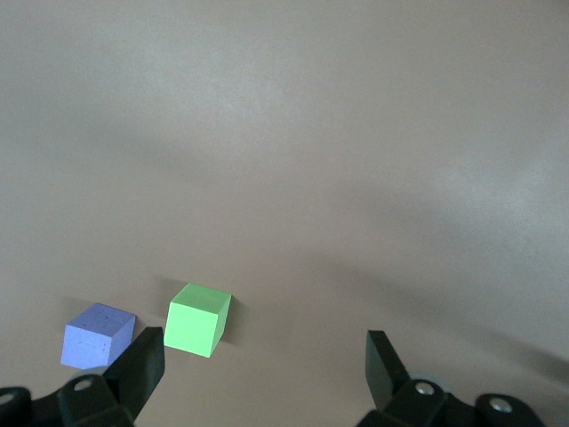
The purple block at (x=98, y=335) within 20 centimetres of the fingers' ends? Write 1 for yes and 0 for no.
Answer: 0
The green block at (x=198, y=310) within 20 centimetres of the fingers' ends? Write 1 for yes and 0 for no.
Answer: 0
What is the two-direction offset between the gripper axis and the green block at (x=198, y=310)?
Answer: left 9.5 centimetres and down 7.0 centimetres
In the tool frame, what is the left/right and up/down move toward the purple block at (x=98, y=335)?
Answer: left 22.8 centimetres and down 11.0 centimetres
